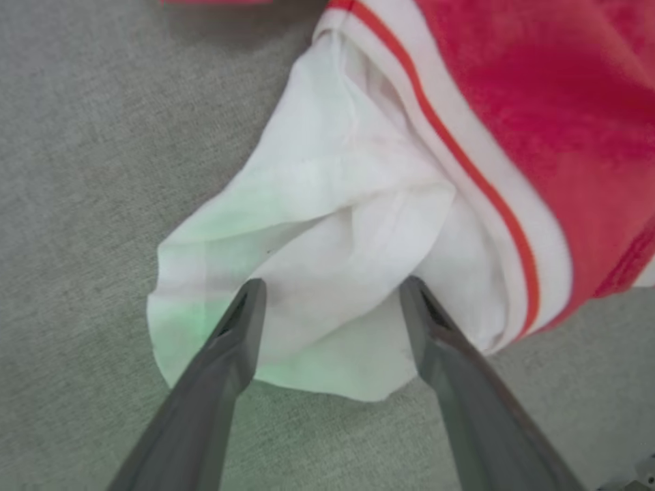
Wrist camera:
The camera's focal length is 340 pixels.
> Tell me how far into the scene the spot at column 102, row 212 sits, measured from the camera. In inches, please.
Roughly 4.6 inches from the viewpoint.
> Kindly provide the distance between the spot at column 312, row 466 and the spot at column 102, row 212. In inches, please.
4.6 inches
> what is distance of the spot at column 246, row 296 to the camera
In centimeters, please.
Depth: 9.1 centimeters.
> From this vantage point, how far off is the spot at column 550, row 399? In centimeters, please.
12.1 centimeters or so.
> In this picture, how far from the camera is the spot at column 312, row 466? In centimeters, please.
I'd say 12.0 centimeters.
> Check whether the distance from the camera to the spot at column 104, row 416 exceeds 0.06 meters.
yes
